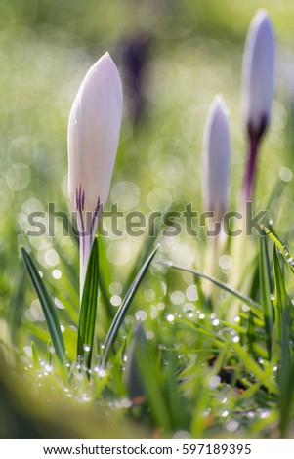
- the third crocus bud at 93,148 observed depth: 32.5 centimetres
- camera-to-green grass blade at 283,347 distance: 31.0 centimetres
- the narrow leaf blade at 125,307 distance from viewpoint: 32.9 centimetres
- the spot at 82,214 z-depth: 34.0 centimetres
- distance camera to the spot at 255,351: 34.6 centimetres
